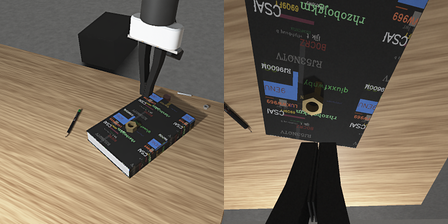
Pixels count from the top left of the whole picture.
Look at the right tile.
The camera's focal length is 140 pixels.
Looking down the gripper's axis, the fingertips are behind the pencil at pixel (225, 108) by 14 centimetres.
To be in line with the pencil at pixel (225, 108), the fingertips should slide 18 centimetres to the left.
